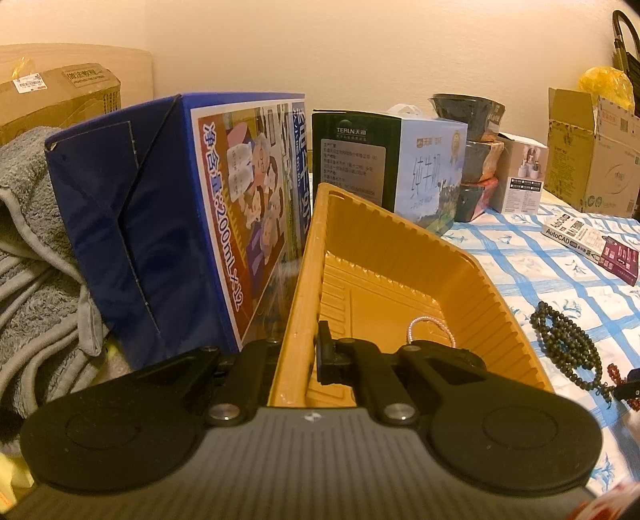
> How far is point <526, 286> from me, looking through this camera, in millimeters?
About 339 mm.
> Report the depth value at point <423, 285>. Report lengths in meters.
Around 0.325 m.
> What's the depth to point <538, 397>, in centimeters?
Around 5.0 cm.
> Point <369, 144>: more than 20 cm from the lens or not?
yes
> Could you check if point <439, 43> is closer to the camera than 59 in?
yes
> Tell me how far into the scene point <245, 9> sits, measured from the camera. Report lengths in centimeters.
Maybe 85.8 cm.
